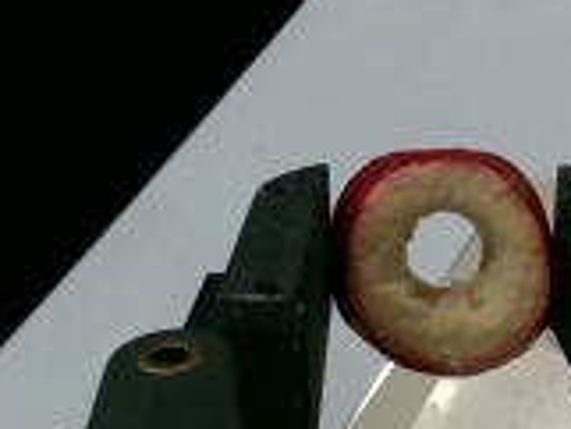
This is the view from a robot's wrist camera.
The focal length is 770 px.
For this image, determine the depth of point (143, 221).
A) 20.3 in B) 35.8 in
A
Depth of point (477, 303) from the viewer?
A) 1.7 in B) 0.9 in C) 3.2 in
C
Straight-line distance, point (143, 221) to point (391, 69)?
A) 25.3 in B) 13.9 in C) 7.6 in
C
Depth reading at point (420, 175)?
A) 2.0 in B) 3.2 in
B
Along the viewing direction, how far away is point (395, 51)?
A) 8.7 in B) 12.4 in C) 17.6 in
C
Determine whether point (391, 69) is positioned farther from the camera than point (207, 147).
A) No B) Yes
A
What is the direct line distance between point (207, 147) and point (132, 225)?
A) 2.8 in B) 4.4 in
A
